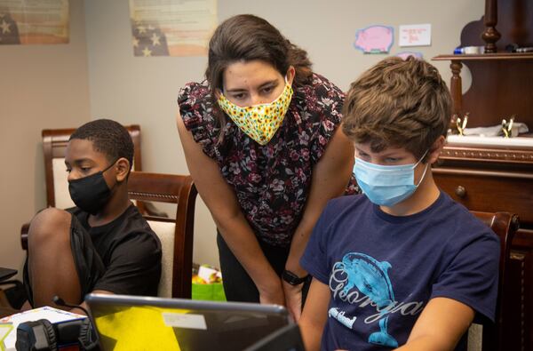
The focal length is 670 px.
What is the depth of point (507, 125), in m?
2.414
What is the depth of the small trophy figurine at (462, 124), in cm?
248.2
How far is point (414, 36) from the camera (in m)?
2.863
